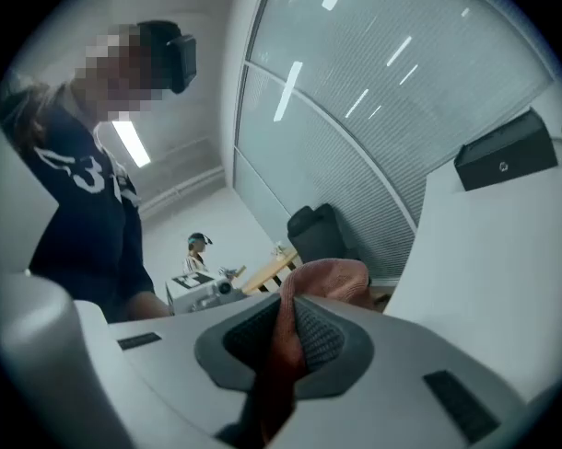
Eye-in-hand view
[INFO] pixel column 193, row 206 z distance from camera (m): 2.7
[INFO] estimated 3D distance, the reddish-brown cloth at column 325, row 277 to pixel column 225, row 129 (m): 2.3
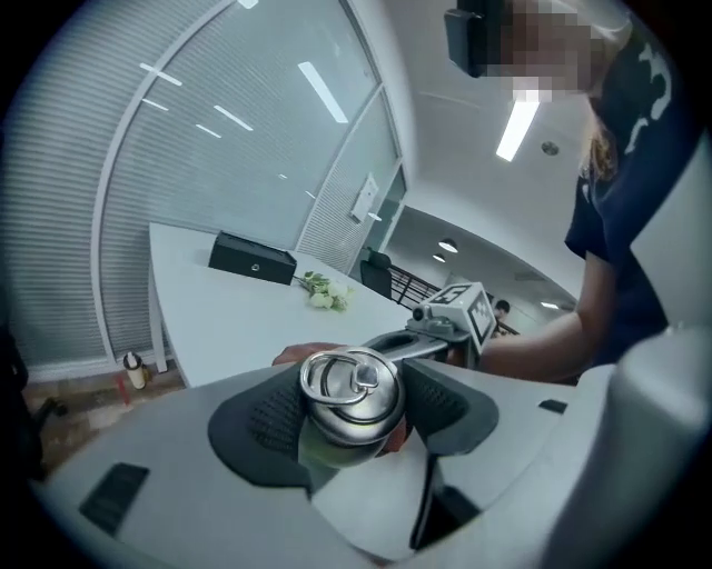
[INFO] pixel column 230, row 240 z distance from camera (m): 0.4
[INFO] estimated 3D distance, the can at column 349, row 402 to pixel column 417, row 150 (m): 3.2
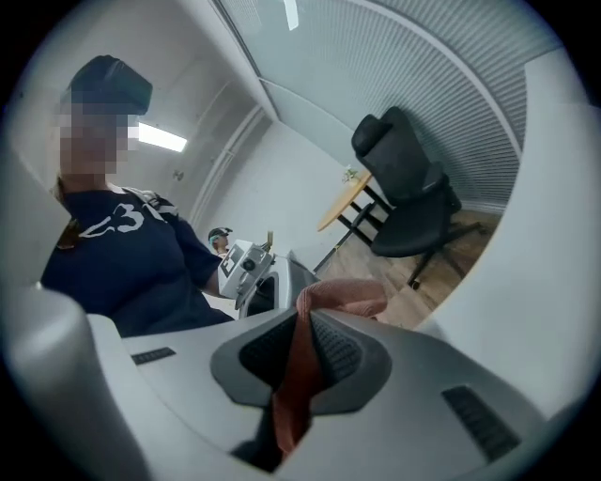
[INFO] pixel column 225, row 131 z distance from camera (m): 2.1
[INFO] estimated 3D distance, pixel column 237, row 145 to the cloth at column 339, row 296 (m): 3.0
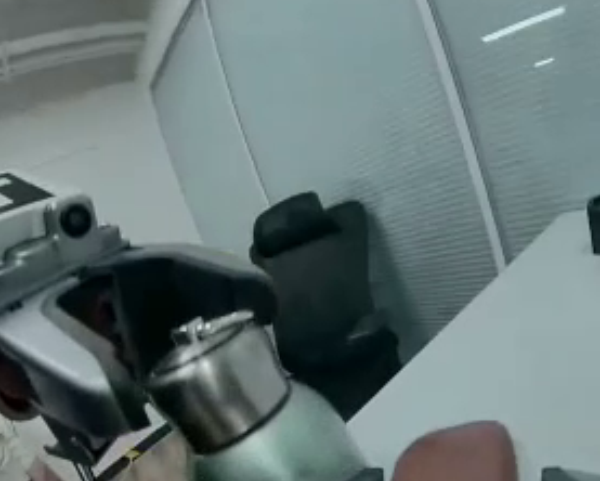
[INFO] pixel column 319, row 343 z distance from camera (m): 1.2
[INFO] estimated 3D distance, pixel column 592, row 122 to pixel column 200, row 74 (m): 2.0
